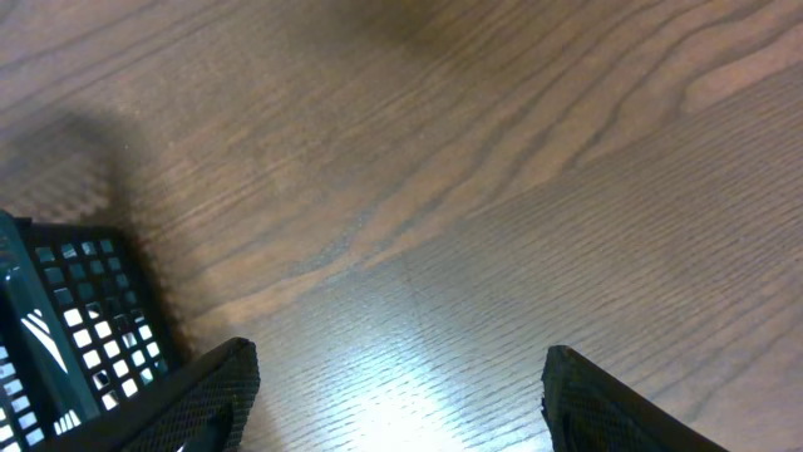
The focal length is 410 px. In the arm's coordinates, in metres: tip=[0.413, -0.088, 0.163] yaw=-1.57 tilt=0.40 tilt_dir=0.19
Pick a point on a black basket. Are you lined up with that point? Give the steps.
Black basket: at (88, 349)
Where the gripper would land: (419, 267)
Gap right in the image ≈ -0.172 m
Gap up in the image ≈ -0.036 m
Image right, in the arm's axes = (cos(yaw), sin(yaw)) = (cos(-1.57), sin(-1.57)) = (0.001, -1.000)
Image up, in the arm's axes = (-sin(yaw), cos(yaw)) = (1.000, 0.001)
Move = gap right × image right + gap up × image up = -0.172 × (0.001, -1.000) + (-0.036) × (1.000, 0.001) = (-0.036, 0.172) m
New position = tip + move = (0.413, -0.088) + (-0.036, 0.172) = (0.377, 0.084) m
Distance to move = √((-0.036)² + 0.172²) = 0.176 m
Lined up (within 0.02 m)? 0.176 ≥ 0.02, so no
